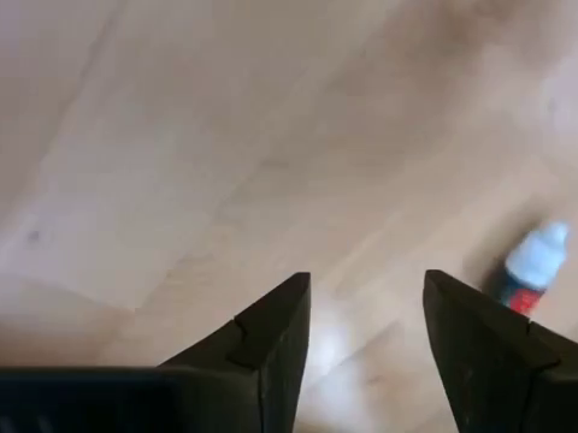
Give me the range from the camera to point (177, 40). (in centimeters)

9.6 cm.

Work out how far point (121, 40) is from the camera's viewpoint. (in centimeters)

9.5 cm.

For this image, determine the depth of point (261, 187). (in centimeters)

12.2 cm.

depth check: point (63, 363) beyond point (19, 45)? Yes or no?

Yes.

